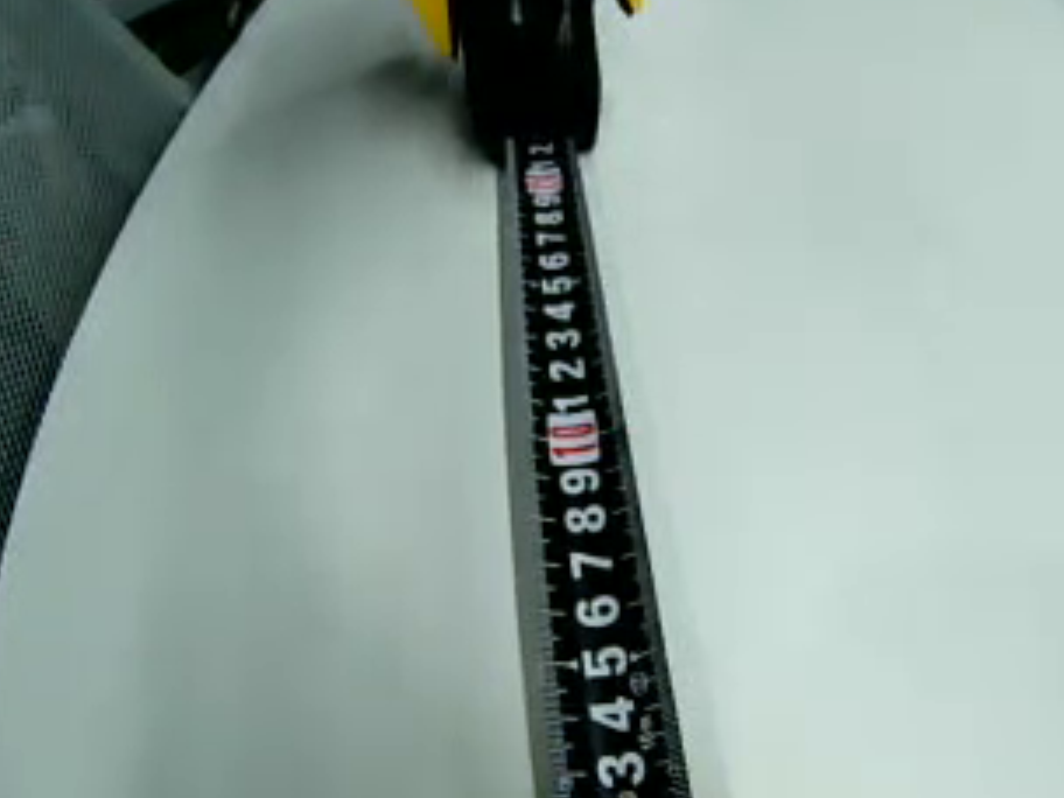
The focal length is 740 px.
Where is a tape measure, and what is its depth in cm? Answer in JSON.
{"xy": [603, 698], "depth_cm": 12.7}
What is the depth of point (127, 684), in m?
0.14
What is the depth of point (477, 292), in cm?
20.2
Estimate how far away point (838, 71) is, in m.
0.27
